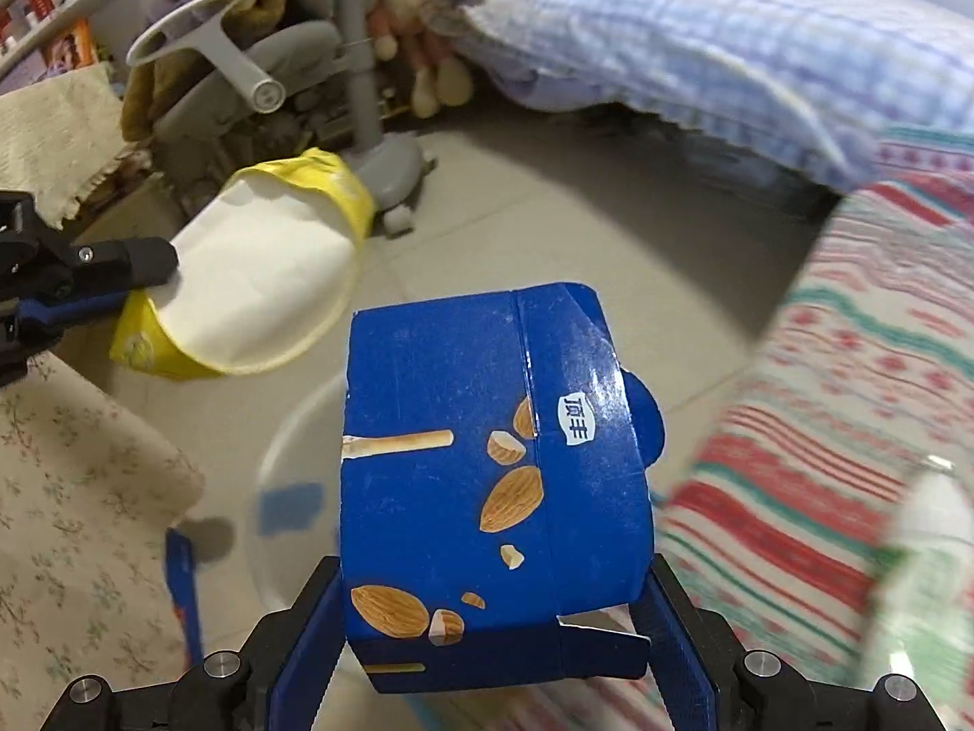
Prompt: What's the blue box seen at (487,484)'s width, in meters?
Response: 0.074

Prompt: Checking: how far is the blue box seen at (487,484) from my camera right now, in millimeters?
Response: 108

